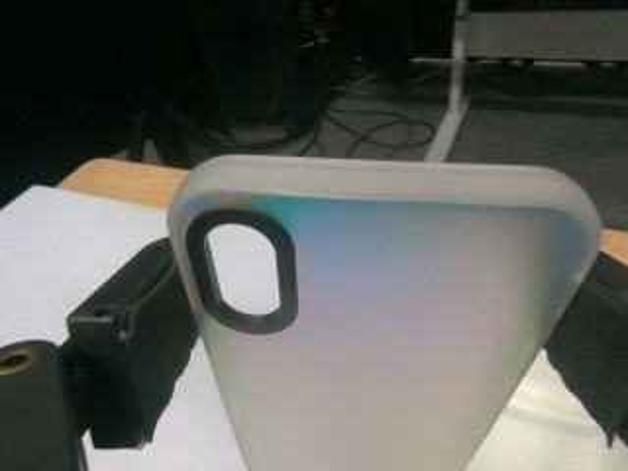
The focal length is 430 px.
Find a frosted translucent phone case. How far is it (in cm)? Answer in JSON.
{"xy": [436, 256], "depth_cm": 6.9}
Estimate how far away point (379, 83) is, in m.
2.004
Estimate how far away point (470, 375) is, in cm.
8.6
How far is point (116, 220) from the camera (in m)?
0.497
